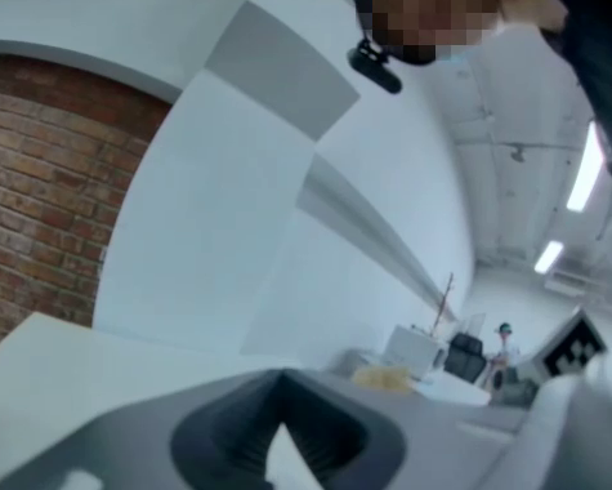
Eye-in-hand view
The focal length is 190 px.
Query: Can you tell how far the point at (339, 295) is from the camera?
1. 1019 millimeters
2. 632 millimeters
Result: 1
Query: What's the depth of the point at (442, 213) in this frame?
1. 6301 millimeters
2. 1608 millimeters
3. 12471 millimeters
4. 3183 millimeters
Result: 2
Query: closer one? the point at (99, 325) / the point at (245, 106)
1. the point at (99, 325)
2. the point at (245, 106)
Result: 1
